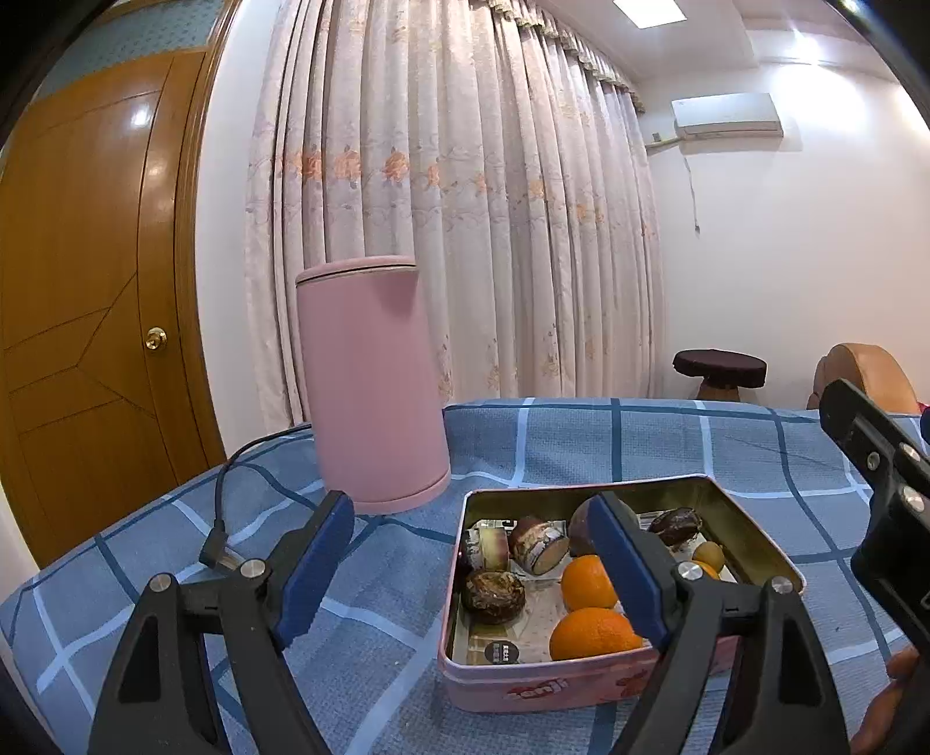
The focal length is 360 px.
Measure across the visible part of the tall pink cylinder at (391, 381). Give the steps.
True size ≈ 12.5 cm
Opposite edges: (307, 398), (437, 373)
Apparent size = √((437 − 307)² + (398 − 373)²) = 132 px
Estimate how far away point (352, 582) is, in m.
0.224
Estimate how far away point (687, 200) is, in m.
1.908
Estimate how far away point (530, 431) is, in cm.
38.9
